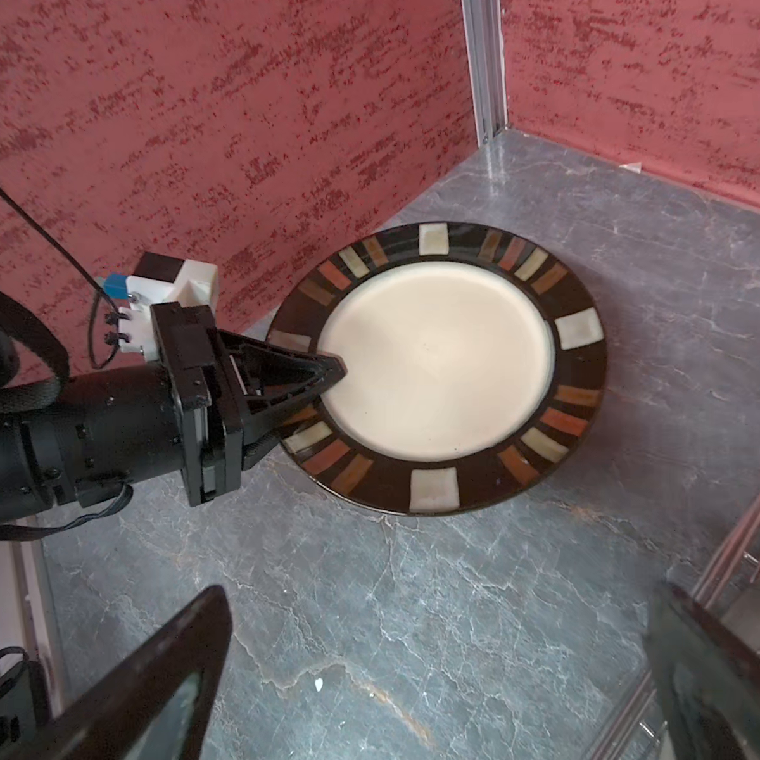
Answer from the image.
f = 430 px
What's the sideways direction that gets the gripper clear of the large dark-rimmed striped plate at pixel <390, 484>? Right.
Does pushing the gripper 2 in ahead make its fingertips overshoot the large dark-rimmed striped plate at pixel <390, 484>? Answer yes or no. No.
